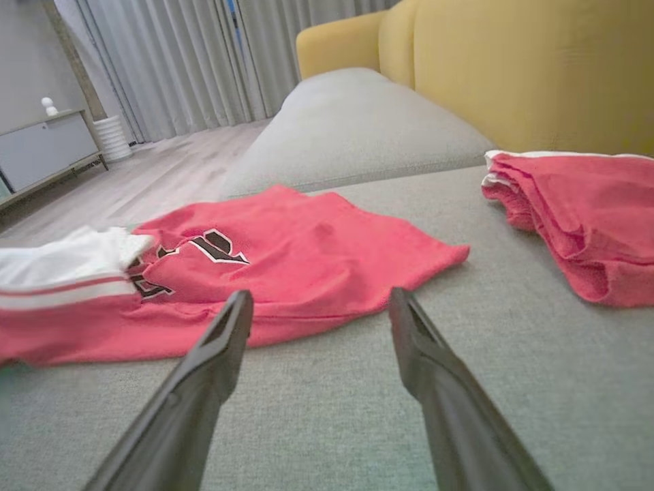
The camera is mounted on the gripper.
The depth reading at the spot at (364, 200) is 14.7 in.
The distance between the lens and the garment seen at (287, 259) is 10.0 in.
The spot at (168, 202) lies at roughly 68.2 in from the camera.
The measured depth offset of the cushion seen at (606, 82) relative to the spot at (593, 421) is 13.1 in.
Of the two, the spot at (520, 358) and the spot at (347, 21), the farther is the spot at (347, 21).
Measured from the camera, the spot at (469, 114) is 32.1 in away.
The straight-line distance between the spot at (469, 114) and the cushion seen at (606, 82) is 13.8 in.
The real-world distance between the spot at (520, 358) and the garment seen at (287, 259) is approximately 6.3 in.
